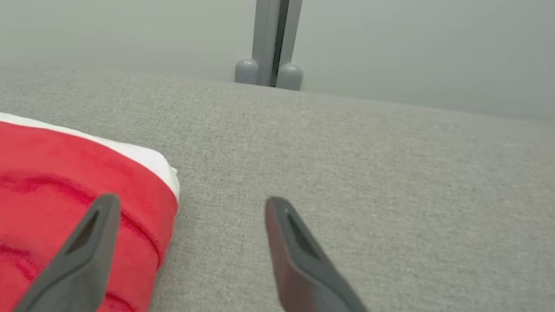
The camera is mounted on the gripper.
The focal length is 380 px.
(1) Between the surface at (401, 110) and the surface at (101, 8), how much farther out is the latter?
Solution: 0.232 m
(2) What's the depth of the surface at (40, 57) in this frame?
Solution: 0.651 m
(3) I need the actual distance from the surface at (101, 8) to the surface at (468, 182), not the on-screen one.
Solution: 0.579 m
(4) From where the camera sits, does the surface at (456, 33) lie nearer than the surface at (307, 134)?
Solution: No
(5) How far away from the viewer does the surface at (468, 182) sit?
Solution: 0.266 m
